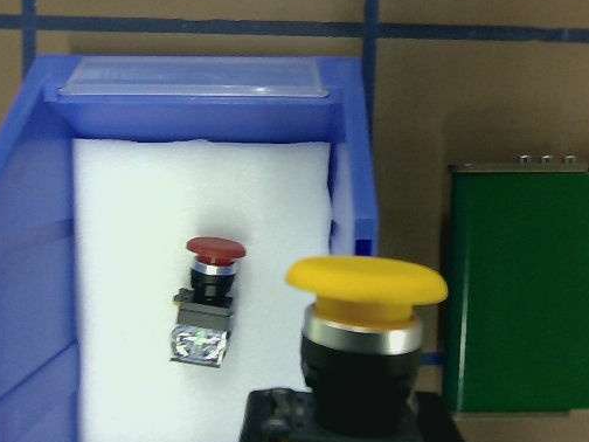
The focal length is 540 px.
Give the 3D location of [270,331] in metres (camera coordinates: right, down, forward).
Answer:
(-0.016, 0.076, 0.372)

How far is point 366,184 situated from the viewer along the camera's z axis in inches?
11.45

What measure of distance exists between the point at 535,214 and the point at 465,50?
134 millimetres

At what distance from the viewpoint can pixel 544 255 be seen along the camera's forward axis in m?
0.338

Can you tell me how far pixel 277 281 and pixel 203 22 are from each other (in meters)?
0.189

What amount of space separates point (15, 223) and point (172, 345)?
12.2cm

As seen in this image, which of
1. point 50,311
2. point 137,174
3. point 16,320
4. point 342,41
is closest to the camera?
point 16,320

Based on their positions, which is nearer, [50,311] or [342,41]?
[50,311]

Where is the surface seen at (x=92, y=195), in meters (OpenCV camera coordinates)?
(-0.134, -0.017, 0.365)

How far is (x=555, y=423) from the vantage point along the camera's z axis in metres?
0.419

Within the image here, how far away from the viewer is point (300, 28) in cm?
38.8

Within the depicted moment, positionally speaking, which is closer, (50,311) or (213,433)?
(50,311)

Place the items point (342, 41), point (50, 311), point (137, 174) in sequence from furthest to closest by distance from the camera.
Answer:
1. point (342, 41)
2. point (137, 174)
3. point (50, 311)

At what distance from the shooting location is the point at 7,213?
28.9cm

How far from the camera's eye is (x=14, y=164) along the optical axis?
0.967 ft

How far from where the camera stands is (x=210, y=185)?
36.7 centimetres

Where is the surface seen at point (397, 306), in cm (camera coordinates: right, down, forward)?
(2.6, 2.1, 13.4)

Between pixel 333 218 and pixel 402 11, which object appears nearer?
pixel 333 218

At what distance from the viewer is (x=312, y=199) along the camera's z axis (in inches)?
14.51

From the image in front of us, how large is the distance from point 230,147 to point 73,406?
0.202 meters

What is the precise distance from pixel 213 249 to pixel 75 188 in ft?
0.337

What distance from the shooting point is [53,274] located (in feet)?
1.113

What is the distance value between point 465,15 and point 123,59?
0.785ft
